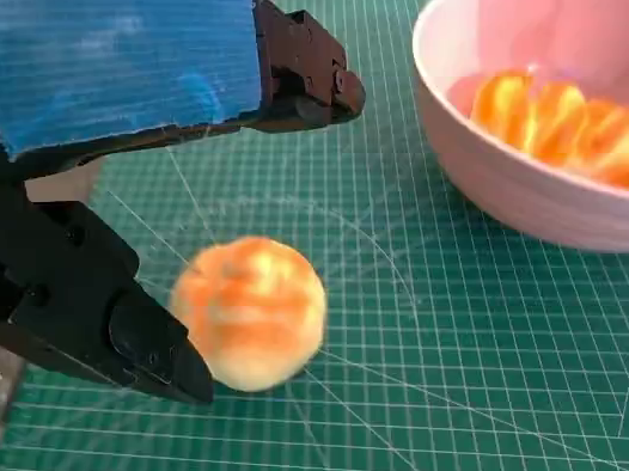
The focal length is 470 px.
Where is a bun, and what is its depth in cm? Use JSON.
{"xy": [250, 312], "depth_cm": 21.0}
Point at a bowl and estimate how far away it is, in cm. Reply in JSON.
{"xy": [535, 209], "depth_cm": 20.1}
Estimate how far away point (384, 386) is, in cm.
23.4
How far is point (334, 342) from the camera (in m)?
0.250
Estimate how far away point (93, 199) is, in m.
0.331
